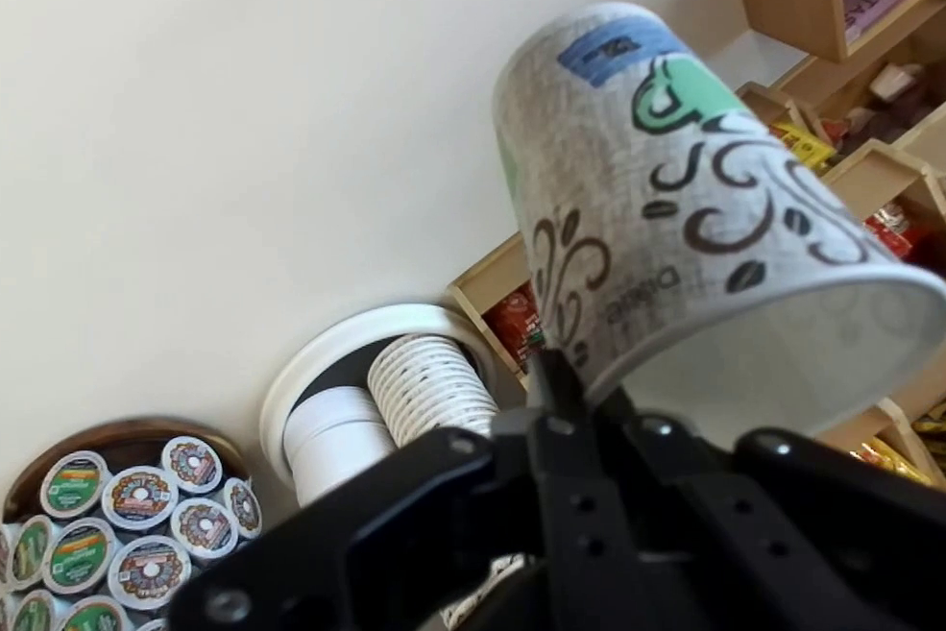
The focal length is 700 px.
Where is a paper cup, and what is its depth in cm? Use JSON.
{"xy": [732, 304], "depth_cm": 12.5}
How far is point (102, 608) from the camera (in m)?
0.434
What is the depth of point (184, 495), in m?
0.517
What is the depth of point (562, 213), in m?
0.161
